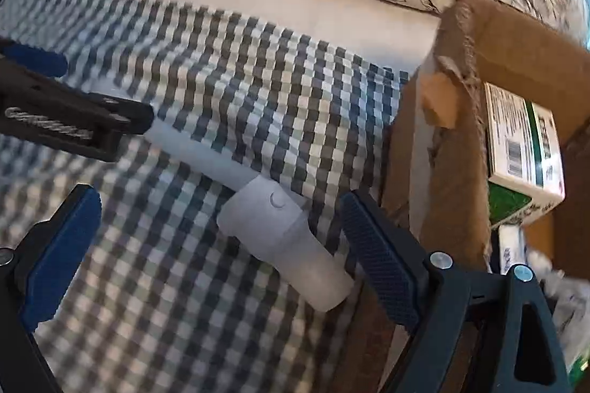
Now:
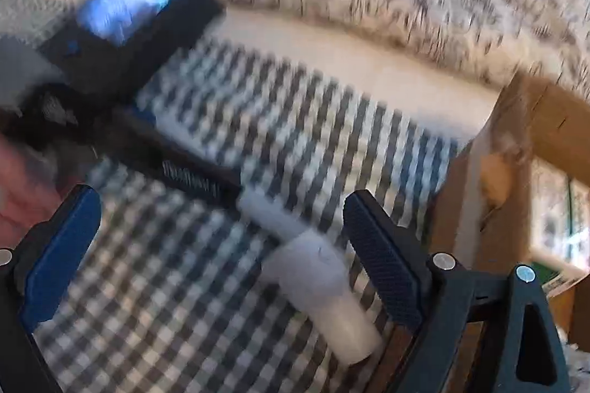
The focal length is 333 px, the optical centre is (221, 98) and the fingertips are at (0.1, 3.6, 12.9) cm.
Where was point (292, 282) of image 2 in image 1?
[251, 233]
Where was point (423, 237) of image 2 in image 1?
[382, 173]
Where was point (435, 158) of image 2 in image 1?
[385, 92]
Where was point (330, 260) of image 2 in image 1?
[286, 205]
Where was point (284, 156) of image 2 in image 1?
[226, 104]
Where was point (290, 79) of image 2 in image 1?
[226, 28]
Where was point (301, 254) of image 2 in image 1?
[256, 203]
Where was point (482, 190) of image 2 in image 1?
[429, 117]
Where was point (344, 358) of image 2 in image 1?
[318, 306]
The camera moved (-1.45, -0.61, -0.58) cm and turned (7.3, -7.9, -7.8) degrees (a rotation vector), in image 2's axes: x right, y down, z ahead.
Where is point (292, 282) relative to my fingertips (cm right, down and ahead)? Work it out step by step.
In image 1: (251, 233)
Lens distortion: too large to triangulate
Depth by eye ~ 17.3 cm
Right of the camera ~ 4.2 cm
Down from the camera ~ 11.0 cm
Offset = (right, down, depth) - fingertips = (4.2, 11.0, 17.3) - (0.1, 3.6, 12.9) = (4.1, 7.4, 4.4) cm
Between the fingers? no
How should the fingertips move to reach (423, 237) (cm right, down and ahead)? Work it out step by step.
In image 1: (382, 173)
Lens distortion: too large to triangulate
Depth by eye ~ 20.7 cm
Right of the camera ~ 15.7 cm
Down from the camera ~ 10.8 cm
Offset = (right, down, depth) - fingertips = (15.7, 10.8, 20.7) - (0.1, 3.6, 12.9) = (15.6, 7.2, 7.8) cm
Between the fingers? no
